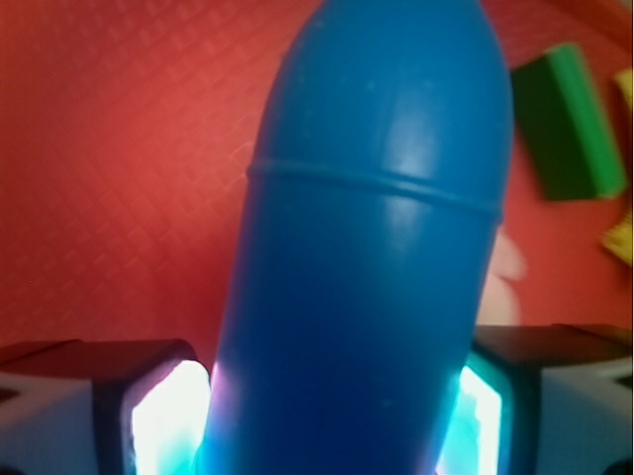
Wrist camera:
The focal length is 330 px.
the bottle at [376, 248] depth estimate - 5.4 centimeters.
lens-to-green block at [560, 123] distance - 11.9 centimeters.
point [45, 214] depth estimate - 11.6 centimeters.
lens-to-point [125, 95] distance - 11.4 centimeters.
